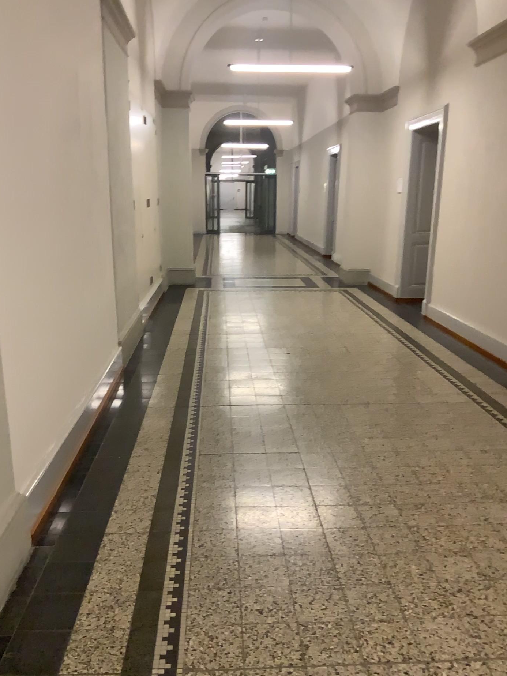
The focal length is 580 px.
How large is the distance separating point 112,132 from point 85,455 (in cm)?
275

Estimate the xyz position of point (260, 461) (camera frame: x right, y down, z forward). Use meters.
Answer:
(0.04, 0.71, 3.38)

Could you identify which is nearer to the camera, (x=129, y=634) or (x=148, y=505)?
(x=129, y=634)

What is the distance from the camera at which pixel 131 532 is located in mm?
2648

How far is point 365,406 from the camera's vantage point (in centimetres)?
422

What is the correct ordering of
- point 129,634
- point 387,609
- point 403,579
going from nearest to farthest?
point 129,634 < point 387,609 < point 403,579

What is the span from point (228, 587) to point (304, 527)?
0.55 meters

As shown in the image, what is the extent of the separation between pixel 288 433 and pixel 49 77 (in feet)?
8.05

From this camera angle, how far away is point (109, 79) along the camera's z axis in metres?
4.56

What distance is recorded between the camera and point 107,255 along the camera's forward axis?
4.52 m

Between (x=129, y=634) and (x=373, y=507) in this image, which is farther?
(x=373, y=507)

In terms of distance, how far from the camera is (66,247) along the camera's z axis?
327 centimetres

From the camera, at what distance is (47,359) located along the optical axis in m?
2.88

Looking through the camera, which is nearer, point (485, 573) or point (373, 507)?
point (485, 573)

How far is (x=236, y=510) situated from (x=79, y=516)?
0.74m

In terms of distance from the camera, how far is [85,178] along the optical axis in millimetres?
3728

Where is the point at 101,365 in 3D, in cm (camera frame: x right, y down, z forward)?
(-113, 20, 435)

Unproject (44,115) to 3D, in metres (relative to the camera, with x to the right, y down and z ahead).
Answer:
(-1.02, -1.08, 2.81)

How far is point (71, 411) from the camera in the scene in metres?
3.40

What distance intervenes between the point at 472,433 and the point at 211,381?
2012 mm

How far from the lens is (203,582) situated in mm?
2321

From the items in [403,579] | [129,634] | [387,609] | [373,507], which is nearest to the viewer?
[129,634]

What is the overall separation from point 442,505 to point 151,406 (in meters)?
2.14
